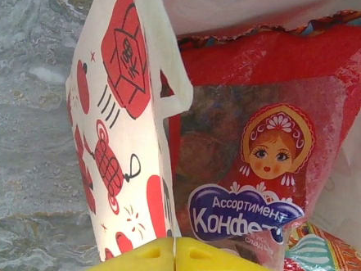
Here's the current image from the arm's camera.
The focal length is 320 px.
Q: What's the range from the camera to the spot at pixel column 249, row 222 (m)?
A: It's roughly 0.161 m from the lens.
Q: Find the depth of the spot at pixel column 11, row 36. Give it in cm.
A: It's 29.8 cm away.
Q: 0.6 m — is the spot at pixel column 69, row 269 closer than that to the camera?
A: Yes
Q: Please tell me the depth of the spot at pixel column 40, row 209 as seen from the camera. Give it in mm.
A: I'd say 302 mm.
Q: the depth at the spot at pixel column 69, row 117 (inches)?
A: I'd say 12.3 in.
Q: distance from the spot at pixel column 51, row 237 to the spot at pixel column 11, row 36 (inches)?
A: Looks like 7.8 in.
